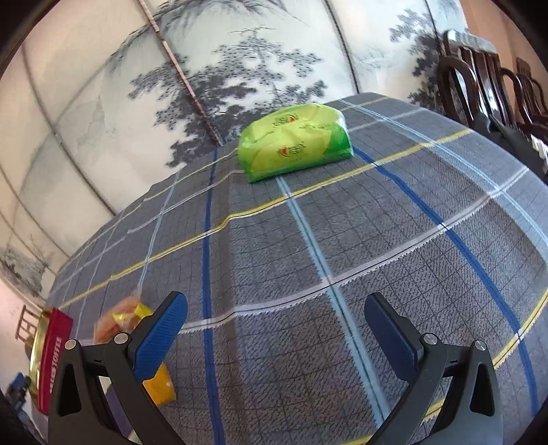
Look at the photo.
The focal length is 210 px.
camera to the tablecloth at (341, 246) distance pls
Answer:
Roughly 15.8 centimetres from the viewpoint.
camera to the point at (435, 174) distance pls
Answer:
Roughly 16.4 centimetres from the viewpoint.
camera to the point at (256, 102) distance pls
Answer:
Roughly 52.2 centimetres from the viewpoint.
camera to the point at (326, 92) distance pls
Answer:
Roughly 55.1 centimetres from the viewpoint.
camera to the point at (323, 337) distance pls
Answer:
Roughly 11.7 centimetres from the viewpoint.
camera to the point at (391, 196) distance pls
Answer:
Roughly 17.0 centimetres from the viewpoint.
